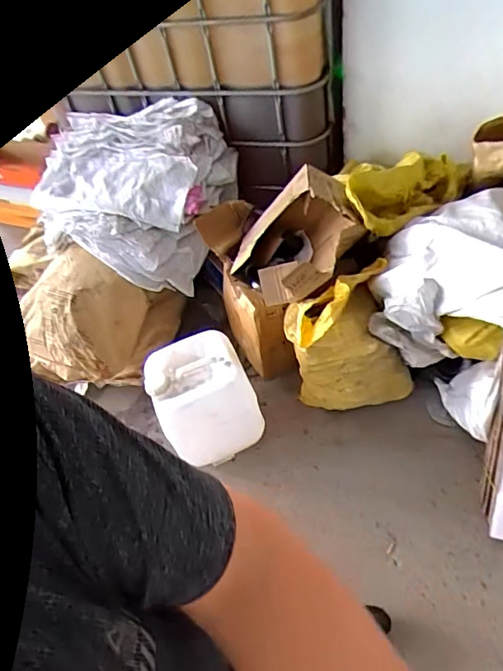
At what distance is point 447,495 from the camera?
1385 millimetres

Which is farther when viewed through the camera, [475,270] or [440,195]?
[440,195]

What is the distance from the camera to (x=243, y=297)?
1.439 meters

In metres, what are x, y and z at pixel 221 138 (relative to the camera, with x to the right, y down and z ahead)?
(-0.100, -0.653, 1.624)

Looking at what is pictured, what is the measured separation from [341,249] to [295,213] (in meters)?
0.197

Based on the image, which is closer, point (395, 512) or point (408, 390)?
point (395, 512)

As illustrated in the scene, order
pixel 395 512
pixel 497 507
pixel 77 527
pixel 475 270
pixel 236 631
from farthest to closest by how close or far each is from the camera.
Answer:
pixel 395 512 > pixel 497 507 > pixel 475 270 > pixel 236 631 > pixel 77 527

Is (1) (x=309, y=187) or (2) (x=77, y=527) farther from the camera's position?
(1) (x=309, y=187)

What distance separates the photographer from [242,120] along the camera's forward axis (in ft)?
5.236

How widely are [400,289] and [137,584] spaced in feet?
3.687

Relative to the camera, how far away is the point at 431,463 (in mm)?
1436

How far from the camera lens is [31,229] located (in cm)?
216.5

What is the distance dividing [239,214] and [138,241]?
1.095ft

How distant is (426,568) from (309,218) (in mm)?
1019

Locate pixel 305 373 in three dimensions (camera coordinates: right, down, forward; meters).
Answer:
(0.165, 0.117, 1.496)

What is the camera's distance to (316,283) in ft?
4.250

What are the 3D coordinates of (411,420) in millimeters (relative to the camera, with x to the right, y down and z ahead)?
(492, 263, 1513)

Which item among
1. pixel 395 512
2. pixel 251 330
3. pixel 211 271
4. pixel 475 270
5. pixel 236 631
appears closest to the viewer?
pixel 236 631

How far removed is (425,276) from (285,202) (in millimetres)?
437

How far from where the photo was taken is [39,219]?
7.033 ft

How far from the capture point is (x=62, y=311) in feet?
5.252

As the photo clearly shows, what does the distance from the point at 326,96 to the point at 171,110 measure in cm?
50.7

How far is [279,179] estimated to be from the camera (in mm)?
1746
